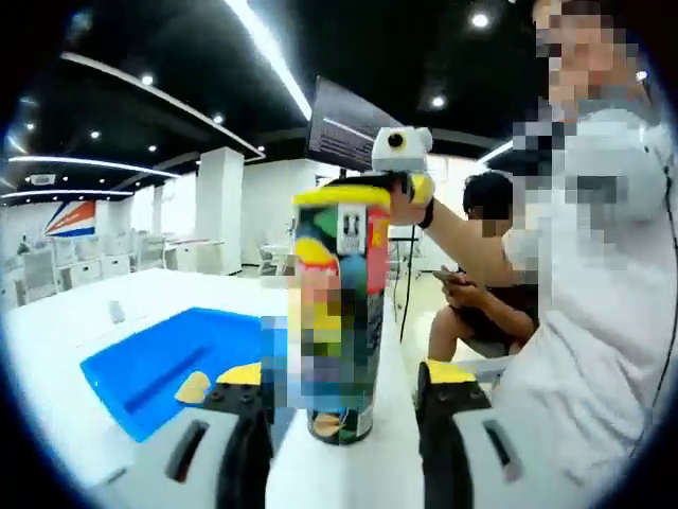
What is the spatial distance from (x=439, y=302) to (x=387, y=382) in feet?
9.554

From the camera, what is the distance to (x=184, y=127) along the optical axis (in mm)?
2611

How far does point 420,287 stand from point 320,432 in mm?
3704

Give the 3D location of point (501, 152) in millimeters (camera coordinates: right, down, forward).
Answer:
(3228, -2201, 3412)

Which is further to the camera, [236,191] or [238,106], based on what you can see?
[236,191]

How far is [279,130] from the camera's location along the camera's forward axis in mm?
3519

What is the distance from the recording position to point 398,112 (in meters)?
2.931

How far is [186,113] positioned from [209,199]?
5.794ft

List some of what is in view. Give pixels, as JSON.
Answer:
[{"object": "chip container", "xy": [337, 318]}, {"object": "yellow lid", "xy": [344, 196]}, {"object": "blue box", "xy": [165, 366]}, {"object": "white worktop", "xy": [64, 329]}]

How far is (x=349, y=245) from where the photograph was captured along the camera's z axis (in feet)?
0.382

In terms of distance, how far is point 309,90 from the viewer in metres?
2.322

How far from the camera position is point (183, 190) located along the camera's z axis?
4.145m

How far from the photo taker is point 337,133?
2.599ft

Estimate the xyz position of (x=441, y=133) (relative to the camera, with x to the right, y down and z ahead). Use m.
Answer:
(1.745, -2.297, 3.368)

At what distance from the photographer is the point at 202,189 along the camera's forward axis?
3600mm

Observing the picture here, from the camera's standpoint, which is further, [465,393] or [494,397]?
[494,397]

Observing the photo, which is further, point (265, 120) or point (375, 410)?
point (265, 120)

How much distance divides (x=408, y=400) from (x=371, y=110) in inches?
43.52
